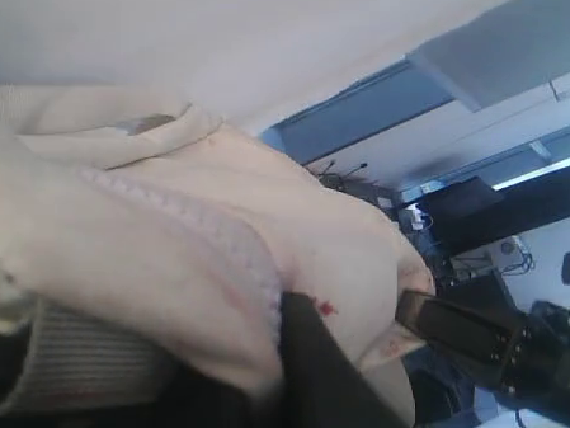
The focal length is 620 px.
depth from camera for the surface at (510, 178)
Report lengths in m. Roughly is fine. Leave out the unit. 3.63
0.4 metres — is the surface at (288, 33) closer than that to the camera? no
Need the farther of the surface at (458, 158) and the surface at (196, 353) from the camera. surface at (458, 158)
How far does the surface at (420, 387) lie from the point of view of this shot (m)? Roughly is fine. Leave out the unit. 2.79
Distance of the surface at (265, 93) from the lens (m)? Roughly is fine. Leave out the unit. 0.73
How far off is the surface at (12, 52) from whoever took this picture (m)? Roughly is fine. Leave out the unit. 0.49
